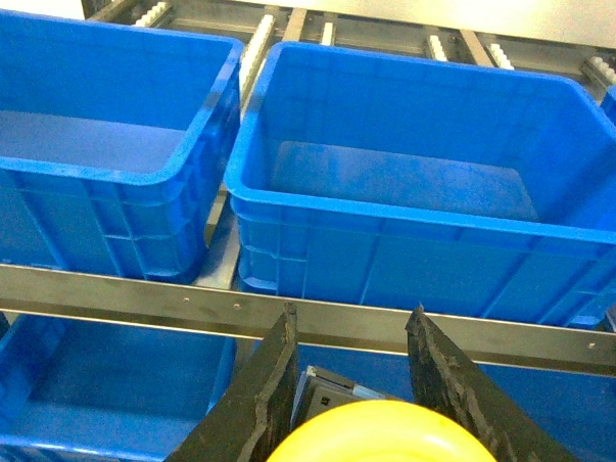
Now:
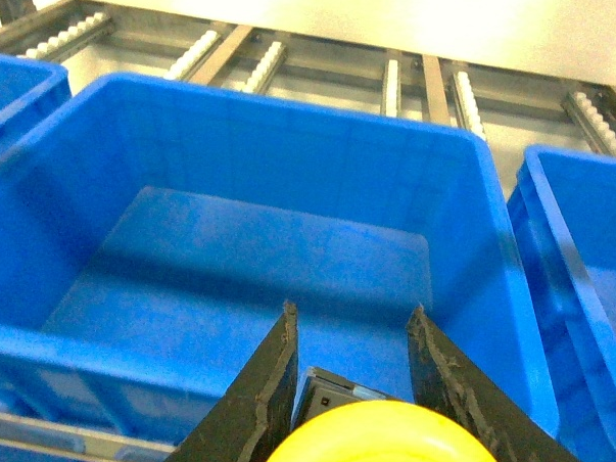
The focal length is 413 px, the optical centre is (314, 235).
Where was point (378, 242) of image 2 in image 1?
[482, 175]
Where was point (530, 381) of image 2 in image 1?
out of view
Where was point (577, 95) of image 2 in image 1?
[594, 59]
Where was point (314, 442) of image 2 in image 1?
on the gripper
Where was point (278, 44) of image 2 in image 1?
[330, 25]
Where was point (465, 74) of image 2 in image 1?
[497, 45]
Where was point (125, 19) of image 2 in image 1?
[184, 7]
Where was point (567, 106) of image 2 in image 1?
[586, 70]
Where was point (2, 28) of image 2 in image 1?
[91, 18]
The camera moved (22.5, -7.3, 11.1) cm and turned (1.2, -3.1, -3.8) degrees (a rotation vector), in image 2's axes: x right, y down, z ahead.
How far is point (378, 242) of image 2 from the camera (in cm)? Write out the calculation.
Same point in image 1: (482, 175)
Lens distortion: small
Corrected for the turn = (482, 175) rotated by (-1.2, 3.1, 3.8) degrees = (512, 195)
Disparity in x = 512 − 378 = 134 px
Pixels from centre = 512 − 314 = 198 px
Depth = (focal length × move right − pixels from centre × move ahead) ÷ disparity = (413 × 22.5 − 198 × 11.1) ÷ 134 = (9292.5 − 2197.8) ÷ 134 = 7094.7 ÷ 134 = 52.9 cm
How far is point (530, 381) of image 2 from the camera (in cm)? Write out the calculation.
Same point in image 1: out of view, so can't triangulate
Estimated depth ≈ 24.6 cm
